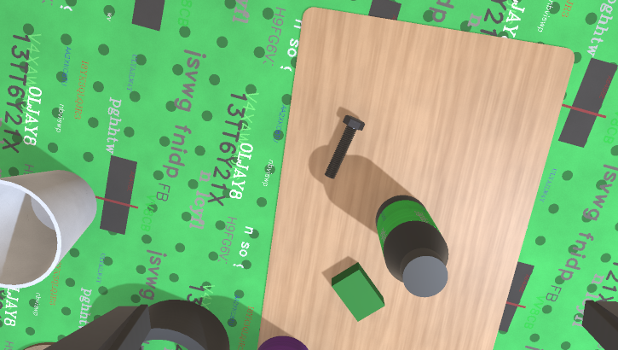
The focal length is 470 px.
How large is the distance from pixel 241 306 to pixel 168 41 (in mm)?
245

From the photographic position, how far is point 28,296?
0.45m

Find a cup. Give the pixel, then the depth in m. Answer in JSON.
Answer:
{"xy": [21, 227], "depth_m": 0.411}

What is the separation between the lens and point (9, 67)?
40.0 centimetres

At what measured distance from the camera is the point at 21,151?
16.47 inches

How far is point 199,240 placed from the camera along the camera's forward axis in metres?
0.43

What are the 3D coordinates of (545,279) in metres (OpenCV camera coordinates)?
(0.217, 0.096, 0.425)

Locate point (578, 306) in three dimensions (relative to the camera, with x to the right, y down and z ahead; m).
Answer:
(0.250, 0.122, 0.430)

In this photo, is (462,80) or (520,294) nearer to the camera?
(462,80)

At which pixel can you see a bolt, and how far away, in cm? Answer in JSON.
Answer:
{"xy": [343, 144], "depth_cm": 39.0}

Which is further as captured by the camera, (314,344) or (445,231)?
(314,344)

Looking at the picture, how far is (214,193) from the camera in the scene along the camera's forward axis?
419mm

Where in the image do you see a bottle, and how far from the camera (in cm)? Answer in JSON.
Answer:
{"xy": [412, 246], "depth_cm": 32.3}

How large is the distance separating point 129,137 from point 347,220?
0.20m

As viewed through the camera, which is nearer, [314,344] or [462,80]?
[462,80]

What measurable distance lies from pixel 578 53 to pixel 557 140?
7.2cm

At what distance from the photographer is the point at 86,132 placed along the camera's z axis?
1.349ft

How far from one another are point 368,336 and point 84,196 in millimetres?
285

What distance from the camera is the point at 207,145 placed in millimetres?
409

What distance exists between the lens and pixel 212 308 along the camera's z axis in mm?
448

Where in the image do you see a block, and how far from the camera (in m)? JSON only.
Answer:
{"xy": [357, 292], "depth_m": 0.418}
